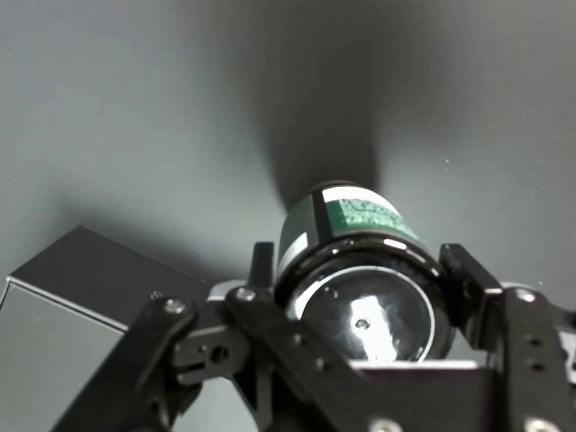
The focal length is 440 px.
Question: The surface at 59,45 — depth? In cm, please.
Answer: 24.6 cm

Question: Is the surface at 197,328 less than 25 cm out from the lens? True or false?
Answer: true

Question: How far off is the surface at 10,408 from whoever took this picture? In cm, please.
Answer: 23.1 cm

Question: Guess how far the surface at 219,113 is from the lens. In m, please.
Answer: 0.257 m

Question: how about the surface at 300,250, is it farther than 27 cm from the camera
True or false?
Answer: false

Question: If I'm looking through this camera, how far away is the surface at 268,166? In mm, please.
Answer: 267 mm

